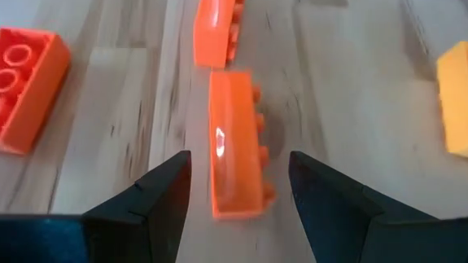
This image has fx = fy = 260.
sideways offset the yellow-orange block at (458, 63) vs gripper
Right: 127 millimetres.

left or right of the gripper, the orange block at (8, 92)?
Left.

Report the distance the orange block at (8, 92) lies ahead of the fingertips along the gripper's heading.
29 millimetres.

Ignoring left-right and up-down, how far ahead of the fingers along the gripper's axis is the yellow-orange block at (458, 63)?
56 millimetres.

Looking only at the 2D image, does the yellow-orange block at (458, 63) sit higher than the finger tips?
Yes.

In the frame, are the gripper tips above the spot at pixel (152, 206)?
Yes.

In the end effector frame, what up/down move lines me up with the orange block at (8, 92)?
Up: 24 millimetres.

